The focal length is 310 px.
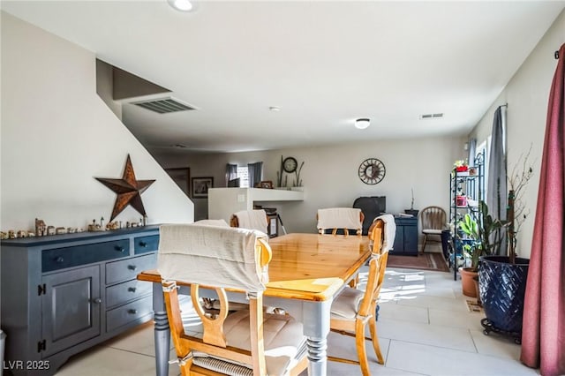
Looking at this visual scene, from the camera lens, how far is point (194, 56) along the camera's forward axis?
2547 millimetres

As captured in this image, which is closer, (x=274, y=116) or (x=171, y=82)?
(x=171, y=82)

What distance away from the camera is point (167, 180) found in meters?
3.54

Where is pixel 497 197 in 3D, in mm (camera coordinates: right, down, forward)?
(2291, 99, 3275)

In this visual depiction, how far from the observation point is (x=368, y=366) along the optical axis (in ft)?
6.51

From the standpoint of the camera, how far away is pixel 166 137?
19.5 ft

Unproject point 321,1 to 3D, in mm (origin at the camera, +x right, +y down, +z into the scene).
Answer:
(231, -1099, 1810)

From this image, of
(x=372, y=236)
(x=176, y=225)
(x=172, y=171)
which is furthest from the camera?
(x=172, y=171)

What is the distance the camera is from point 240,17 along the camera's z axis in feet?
6.48

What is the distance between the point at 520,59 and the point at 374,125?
98.8 inches

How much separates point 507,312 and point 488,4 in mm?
2135

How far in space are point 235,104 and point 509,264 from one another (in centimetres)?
321

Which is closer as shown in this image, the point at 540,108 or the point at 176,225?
the point at 176,225

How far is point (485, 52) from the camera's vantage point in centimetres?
248

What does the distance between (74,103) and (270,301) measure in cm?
233

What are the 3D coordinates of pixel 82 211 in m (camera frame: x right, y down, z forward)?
(-1.64, 0.19, 2.52)

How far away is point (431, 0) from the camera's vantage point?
1.80 metres

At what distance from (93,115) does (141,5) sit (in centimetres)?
119

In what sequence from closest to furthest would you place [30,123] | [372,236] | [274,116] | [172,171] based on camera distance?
[372,236]
[30,123]
[274,116]
[172,171]

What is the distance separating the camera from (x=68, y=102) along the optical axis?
2.45 metres

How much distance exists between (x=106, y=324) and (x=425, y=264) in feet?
15.3

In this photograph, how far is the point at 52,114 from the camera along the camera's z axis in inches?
91.6

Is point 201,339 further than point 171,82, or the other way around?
point 171,82
